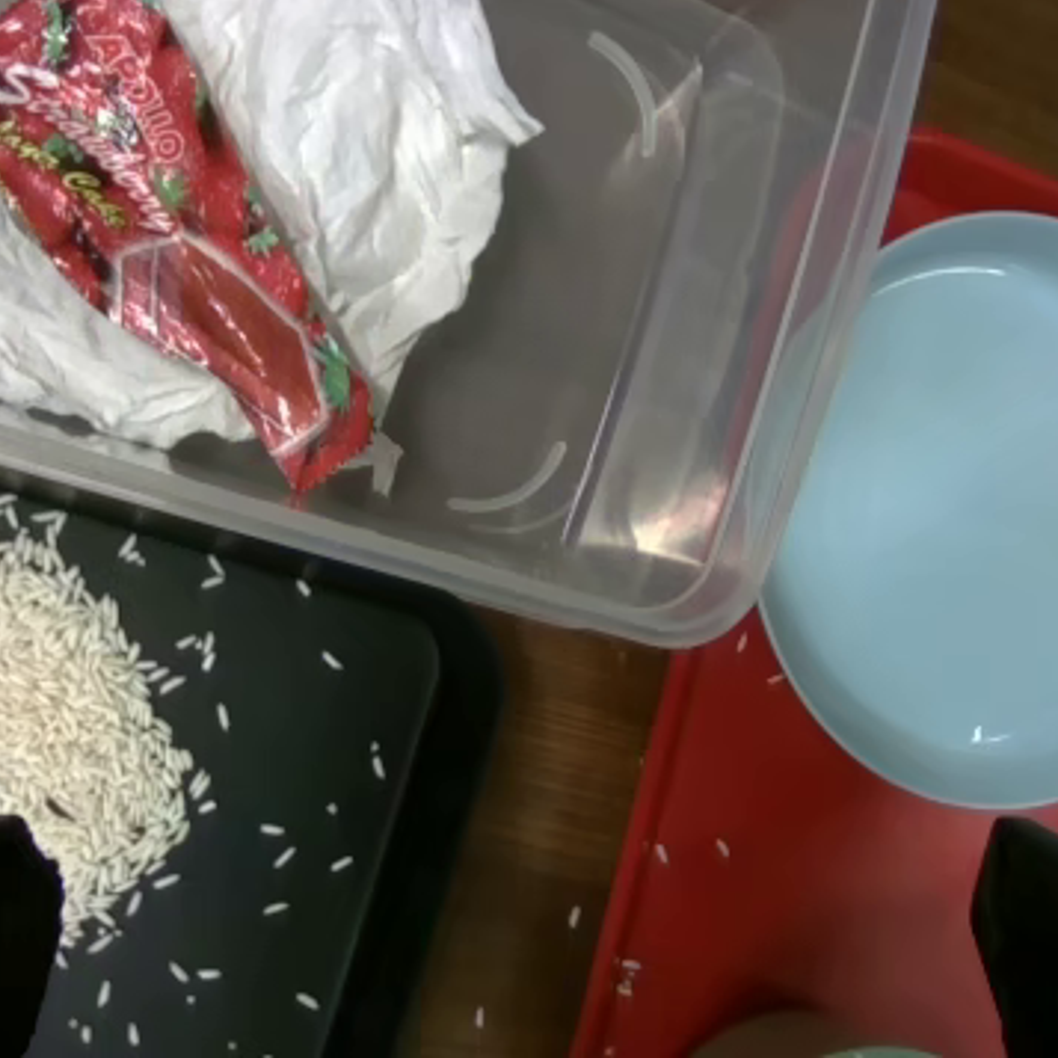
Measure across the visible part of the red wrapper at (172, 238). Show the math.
Physical size ≈ 4.5 cm
Endpoints: (82, 293), (250, 192)
Apparent size = sqrt((250 - 82)^2 + (293 - 192)^2) = 196 px
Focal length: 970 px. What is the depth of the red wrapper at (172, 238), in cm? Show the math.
Distance = focal length * physical size / apparent size = 970 * 4.5 / 196 = 22.3 cm
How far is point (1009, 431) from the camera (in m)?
0.315
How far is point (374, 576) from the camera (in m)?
0.270
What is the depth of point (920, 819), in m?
0.314
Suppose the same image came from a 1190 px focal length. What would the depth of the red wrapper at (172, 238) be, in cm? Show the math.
Distance = focal length * physical size / apparent size = 1190 * 4.5 / 196 = 27.3 cm
